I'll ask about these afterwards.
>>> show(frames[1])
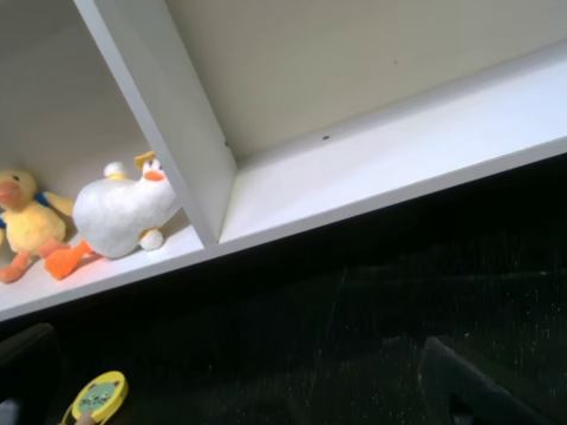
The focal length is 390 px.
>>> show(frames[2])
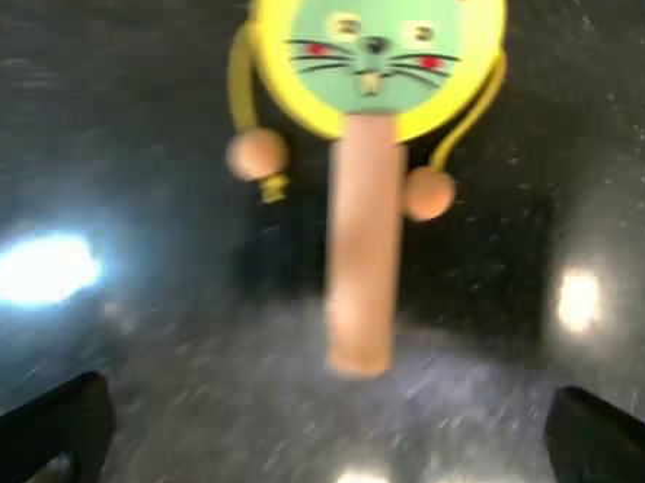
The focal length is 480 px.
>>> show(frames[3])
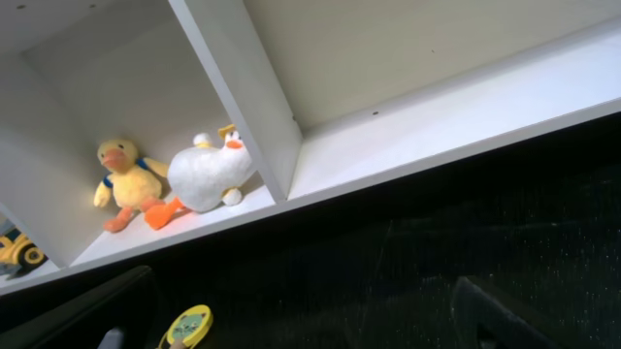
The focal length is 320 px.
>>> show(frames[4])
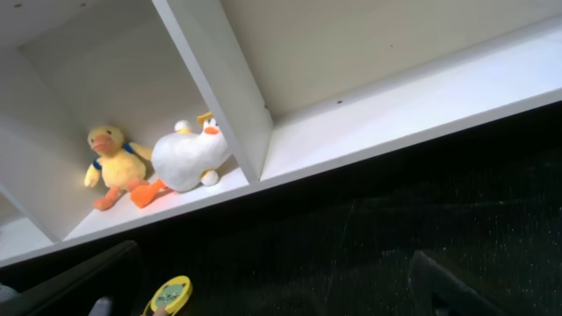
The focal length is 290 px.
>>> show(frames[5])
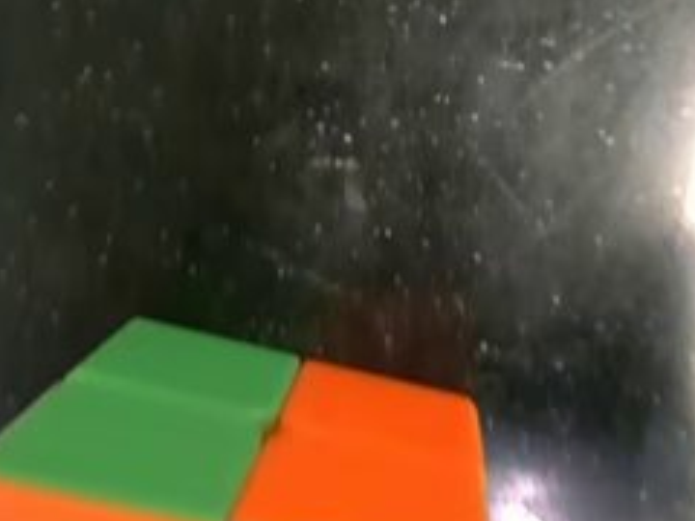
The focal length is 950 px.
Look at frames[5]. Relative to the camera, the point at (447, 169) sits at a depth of 128 millimeters.
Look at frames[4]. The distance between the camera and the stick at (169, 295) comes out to 339 millimeters.
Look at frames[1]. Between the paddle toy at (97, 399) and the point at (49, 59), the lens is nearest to the paddle toy at (97, 399).
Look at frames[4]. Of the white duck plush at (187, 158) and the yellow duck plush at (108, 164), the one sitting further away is the yellow duck plush.
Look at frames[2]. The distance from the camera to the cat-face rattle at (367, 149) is 96 millimeters.
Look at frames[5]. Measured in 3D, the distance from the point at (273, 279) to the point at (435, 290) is 23 millimeters.
